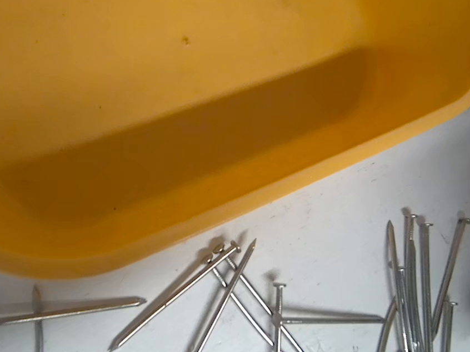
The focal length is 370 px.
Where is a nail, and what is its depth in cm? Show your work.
Position in the image: (142, 320)
Edges: (109, 347), (235, 243)
Apparent span = √((235 - 109)² + (347 - 243)²) = 163 px
Real span ≈ 7.4 cm
Distance = focal length · real span / apparent span = 370 · 7.4 / 163 = 16.8 cm
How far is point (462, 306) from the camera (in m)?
0.23
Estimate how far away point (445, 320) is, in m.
0.23
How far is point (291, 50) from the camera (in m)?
0.21
